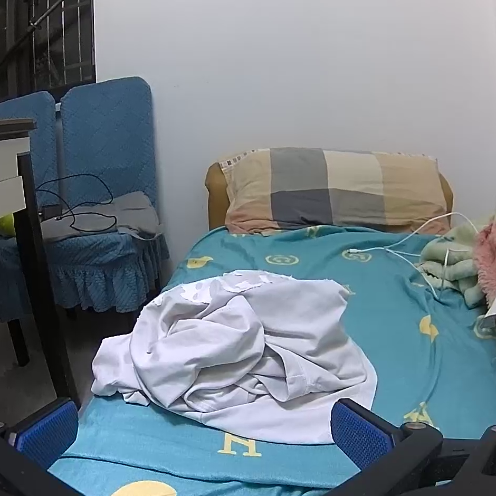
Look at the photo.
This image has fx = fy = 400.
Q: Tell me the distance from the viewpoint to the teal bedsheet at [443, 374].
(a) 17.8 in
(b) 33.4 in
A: a
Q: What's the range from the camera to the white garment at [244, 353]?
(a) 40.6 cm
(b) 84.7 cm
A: a
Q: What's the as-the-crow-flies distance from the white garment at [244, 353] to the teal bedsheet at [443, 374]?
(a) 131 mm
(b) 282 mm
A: b
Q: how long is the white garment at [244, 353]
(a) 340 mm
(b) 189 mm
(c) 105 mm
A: a
